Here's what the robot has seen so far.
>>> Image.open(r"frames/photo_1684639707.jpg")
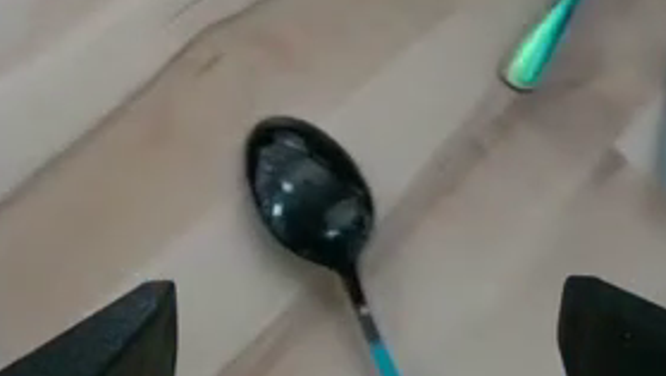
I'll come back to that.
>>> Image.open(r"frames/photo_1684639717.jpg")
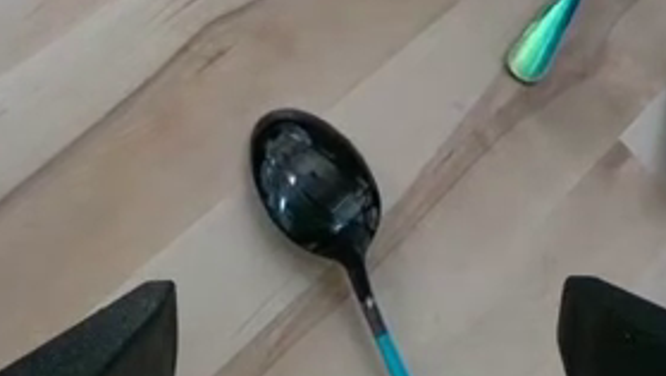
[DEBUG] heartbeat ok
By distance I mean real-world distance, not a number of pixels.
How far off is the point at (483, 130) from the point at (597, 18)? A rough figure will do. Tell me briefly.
Around 84 mm.

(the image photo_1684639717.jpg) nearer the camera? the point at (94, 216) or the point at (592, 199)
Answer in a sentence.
The point at (94, 216) is closest.

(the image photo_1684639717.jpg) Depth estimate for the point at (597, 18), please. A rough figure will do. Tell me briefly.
Somewhere near 348 mm.

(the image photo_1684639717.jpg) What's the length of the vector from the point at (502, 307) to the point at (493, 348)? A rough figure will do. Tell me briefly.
Around 16 mm.

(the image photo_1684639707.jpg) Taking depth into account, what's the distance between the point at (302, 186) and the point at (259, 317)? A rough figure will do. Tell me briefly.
~49 mm

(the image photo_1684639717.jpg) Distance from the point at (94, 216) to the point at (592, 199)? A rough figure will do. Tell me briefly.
Around 195 mm, point to point.

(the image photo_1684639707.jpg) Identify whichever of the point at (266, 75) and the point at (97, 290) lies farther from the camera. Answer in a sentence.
That's the point at (266, 75).

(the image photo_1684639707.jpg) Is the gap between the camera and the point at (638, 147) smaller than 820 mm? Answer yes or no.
yes

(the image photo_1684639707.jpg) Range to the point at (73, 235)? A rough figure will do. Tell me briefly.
About 264 mm from the camera.

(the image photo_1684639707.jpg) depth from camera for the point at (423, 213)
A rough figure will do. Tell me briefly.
About 299 mm from the camera.

